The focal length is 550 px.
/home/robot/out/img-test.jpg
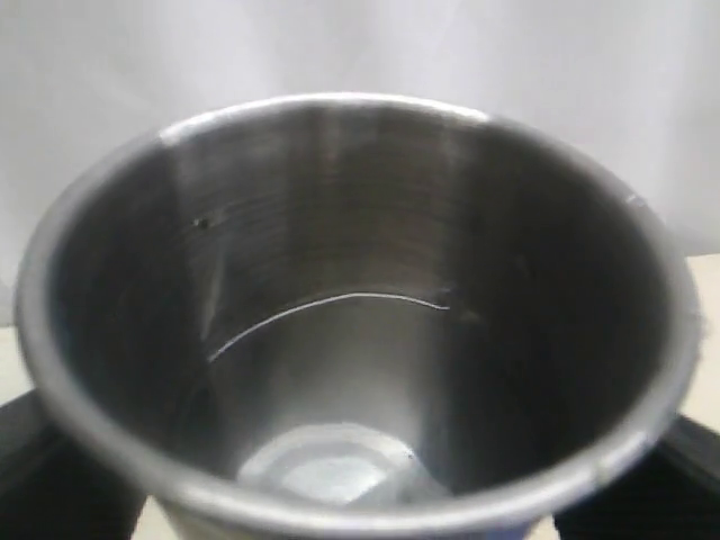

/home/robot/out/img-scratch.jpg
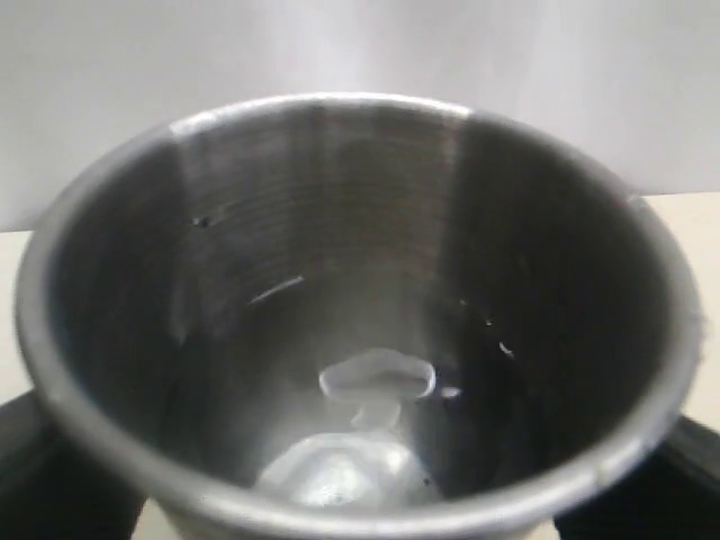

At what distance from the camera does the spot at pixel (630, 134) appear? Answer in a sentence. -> It's roughly 30.6 cm from the lens.
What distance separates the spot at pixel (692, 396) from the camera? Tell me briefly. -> Maybe 21.7 cm.
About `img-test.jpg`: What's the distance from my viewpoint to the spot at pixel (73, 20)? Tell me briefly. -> Roughly 28.2 cm from the viewpoint.
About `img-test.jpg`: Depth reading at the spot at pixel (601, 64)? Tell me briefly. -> About 35.1 cm.
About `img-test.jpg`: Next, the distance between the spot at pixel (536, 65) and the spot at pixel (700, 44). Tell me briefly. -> Around 11.3 cm, point to point.
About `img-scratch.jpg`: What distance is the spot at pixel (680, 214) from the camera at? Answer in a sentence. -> It's roughly 31.6 cm from the lens.
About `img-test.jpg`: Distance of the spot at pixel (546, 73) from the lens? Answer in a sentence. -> It's about 34.6 cm away.
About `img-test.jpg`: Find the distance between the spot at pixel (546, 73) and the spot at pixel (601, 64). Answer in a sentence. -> The distance is about 3.7 cm.
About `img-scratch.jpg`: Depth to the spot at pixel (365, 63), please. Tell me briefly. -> Approximately 25.3 cm.
